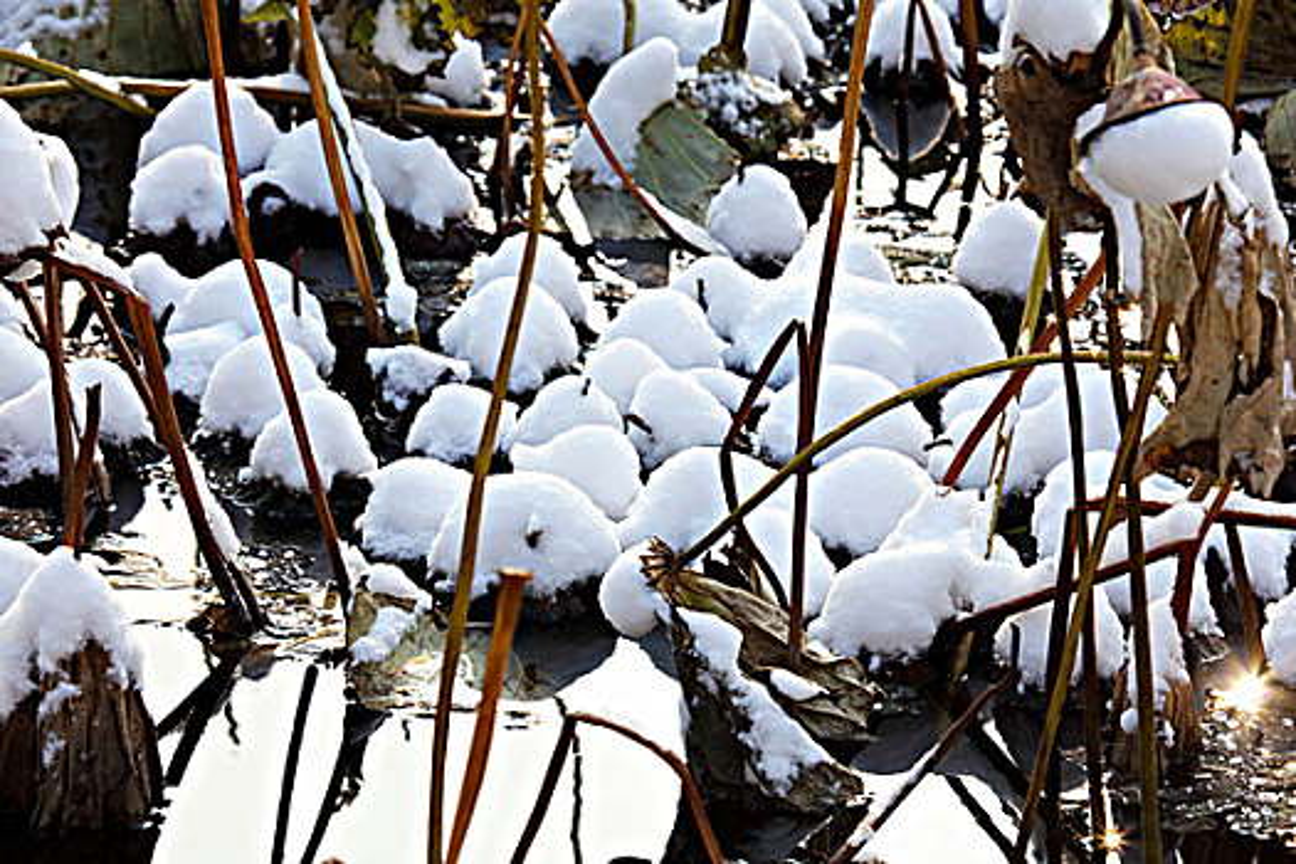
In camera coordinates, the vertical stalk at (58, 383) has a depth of 2.1 m.
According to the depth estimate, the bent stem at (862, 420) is 2.0 m from the camera.
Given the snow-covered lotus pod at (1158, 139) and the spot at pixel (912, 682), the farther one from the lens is the spot at pixel (912, 682).
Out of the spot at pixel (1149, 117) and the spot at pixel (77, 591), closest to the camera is the spot at pixel (1149, 117).
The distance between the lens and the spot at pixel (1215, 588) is 2.5 m.
